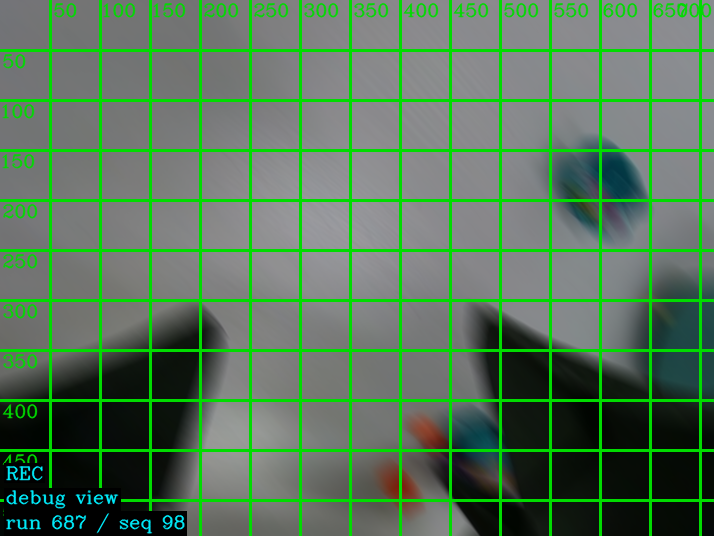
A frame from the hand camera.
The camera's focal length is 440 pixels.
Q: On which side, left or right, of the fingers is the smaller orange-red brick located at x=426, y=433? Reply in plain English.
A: The lateral correction needed for the smaller orange-red brick located at x=426, y=433 is to the right.
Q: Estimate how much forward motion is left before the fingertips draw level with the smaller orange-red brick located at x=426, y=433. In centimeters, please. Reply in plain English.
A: The remaining forward travel before the fingers are even with the smaller orange-red brick located at x=426, y=433 is 2.5 cm.
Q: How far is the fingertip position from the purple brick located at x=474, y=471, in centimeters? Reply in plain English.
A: From the fingertips, the distance to the purple brick located at x=474, y=471 comes to 21.1 cm.
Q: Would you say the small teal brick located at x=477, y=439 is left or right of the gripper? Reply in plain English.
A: Compared with the jaws, the small teal brick located at x=477, y=439 is off to the right.
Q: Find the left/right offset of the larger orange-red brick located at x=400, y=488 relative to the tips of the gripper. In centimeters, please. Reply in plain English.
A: Laterally, the larger orange-red brick located at x=400, y=488 lies away from the gripper tips by 3.3 cm to the right.
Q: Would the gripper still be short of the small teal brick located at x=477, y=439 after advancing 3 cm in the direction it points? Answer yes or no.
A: no
